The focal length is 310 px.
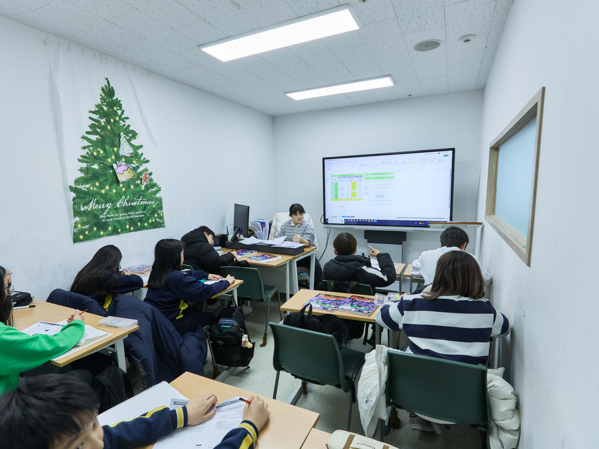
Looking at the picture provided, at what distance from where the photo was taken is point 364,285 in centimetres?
269

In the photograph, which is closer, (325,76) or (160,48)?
(160,48)

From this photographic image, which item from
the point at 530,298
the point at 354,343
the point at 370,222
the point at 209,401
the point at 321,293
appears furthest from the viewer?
the point at 370,222

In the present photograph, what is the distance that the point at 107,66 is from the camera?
2.92 metres

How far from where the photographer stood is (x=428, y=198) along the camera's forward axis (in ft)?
13.9

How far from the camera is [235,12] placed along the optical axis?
2.20 m

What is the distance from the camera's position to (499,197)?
2.64m

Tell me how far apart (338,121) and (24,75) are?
12.7 ft

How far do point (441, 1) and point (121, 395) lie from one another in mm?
3136

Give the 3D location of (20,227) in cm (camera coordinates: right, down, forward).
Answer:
(-214, 3, 234)

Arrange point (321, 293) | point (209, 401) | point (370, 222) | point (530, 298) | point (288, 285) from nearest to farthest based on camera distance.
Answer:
point (209, 401) < point (530, 298) < point (321, 293) < point (288, 285) < point (370, 222)

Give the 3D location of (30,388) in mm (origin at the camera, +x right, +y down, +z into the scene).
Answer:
(-589, 360, 668)

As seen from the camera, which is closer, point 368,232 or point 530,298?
point 530,298

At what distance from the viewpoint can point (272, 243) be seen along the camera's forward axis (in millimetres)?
4007

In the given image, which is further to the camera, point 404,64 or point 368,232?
point 368,232

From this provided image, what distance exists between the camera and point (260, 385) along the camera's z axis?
2.43 metres

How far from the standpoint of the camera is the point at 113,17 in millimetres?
2251

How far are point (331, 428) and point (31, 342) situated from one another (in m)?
1.71

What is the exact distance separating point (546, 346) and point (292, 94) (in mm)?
3929

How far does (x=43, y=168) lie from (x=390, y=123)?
4.23 meters

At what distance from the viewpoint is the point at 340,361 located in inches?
66.0

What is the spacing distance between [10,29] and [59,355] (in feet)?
7.91

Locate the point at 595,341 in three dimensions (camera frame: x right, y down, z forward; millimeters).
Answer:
(695, 274, 718)
